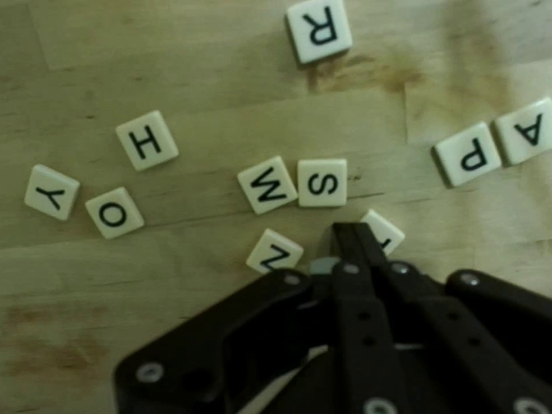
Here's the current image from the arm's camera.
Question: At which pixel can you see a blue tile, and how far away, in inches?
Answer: can't see any blue tile

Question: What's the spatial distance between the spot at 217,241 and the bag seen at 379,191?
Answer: bag not found

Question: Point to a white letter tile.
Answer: 387,230

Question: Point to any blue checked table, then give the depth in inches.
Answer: blue checked table not found

